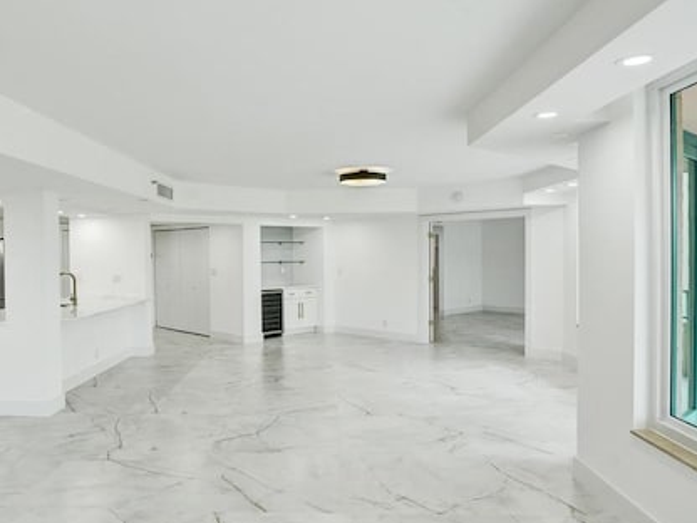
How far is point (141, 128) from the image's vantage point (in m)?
3.89

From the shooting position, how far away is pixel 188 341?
878 cm

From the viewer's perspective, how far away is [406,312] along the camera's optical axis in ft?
29.9

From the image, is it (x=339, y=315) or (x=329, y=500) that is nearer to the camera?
(x=329, y=500)

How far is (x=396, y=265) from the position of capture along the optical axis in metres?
9.25

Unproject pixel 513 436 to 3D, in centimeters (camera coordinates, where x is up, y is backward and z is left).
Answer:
(-142, -458, -132)

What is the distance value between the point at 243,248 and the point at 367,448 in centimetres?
509

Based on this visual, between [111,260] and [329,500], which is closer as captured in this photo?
[329,500]

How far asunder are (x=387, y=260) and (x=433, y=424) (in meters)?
4.76

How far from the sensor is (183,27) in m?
2.18

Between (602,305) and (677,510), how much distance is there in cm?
111

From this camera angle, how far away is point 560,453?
13.8 feet

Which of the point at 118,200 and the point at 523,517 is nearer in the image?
the point at 523,517

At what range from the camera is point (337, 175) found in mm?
6440

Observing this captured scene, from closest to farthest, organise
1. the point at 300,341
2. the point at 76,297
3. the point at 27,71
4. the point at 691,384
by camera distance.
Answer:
1. the point at 27,71
2. the point at 691,384
3. the point at 76,297
4. the point at 300,341

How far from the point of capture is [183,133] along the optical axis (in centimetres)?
409

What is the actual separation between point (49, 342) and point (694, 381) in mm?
4883

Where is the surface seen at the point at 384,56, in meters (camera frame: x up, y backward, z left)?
(1.03, -2.68, -0.17)

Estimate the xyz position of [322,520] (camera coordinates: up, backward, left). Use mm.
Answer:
(-1457, -3031, 159)

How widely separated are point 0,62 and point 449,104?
2.68 metres

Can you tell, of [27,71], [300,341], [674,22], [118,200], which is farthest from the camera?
[300,341]

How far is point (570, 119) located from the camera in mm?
3173

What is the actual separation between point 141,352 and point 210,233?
8.01 ft
